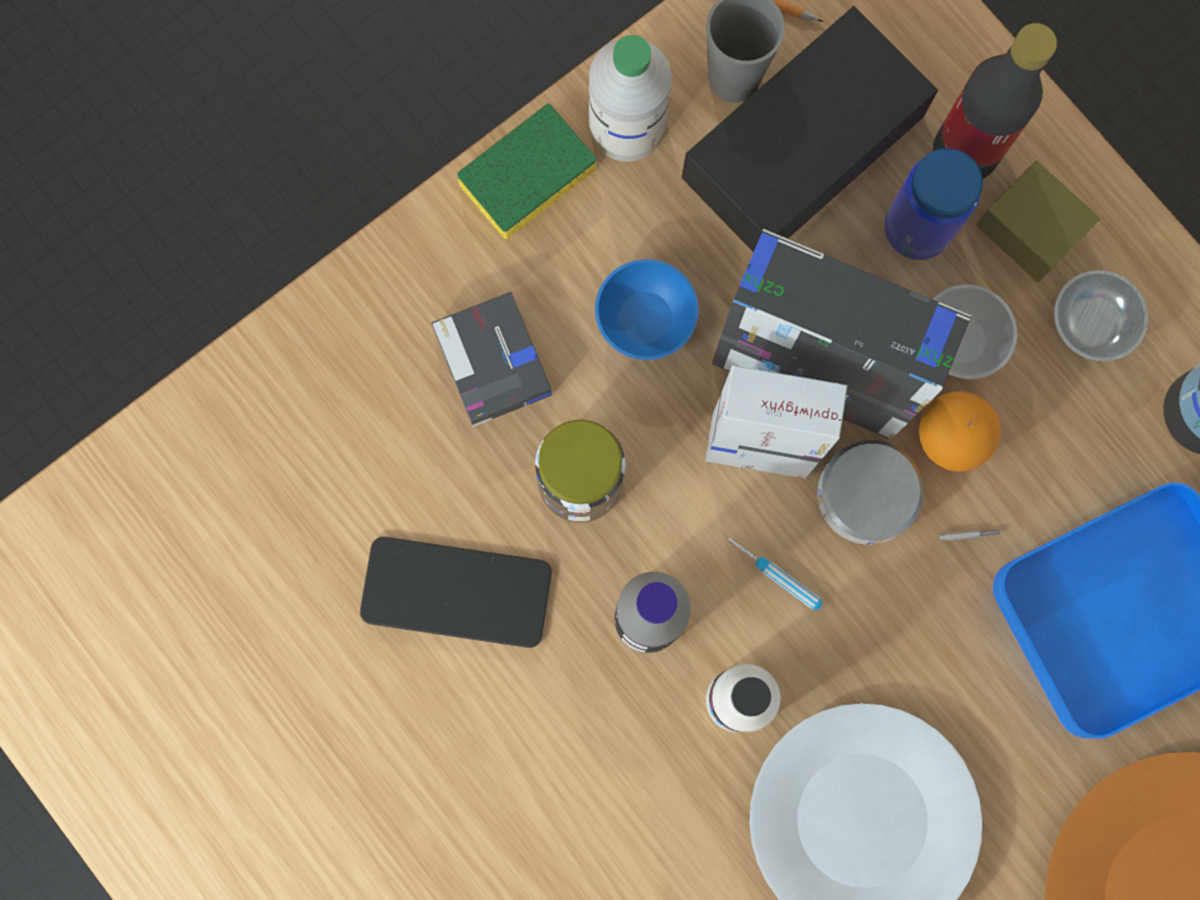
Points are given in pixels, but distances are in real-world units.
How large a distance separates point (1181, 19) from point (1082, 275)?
3.564 feet

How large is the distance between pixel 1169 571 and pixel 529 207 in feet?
2.05

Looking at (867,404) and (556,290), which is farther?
(556,290)

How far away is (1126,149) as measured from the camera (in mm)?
2295

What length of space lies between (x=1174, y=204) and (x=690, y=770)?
4.267 ft

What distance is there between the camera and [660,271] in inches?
56.17

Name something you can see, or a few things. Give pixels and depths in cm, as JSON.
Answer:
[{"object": "bottle", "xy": [651, 612], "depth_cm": 122.0}]

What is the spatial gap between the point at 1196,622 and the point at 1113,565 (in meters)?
0.08

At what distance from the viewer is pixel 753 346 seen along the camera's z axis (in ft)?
4.34

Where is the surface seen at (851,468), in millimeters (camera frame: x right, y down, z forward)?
(209, 15, 1385)

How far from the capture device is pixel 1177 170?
229.1cm

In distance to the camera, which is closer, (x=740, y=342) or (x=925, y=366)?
(x=925, y=366)

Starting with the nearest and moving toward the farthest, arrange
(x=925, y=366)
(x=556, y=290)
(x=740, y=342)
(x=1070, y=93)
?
(x=925, y=366), (x=740, y=342), (x=556, y=290), (x=1070, y=93)

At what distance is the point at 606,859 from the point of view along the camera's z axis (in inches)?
53.65

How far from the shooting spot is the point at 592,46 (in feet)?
7.59

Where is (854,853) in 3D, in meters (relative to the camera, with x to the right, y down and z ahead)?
(0.208, 0.330, 1.361)

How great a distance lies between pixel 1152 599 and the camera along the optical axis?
1.40 m

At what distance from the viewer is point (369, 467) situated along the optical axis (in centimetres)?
141.6
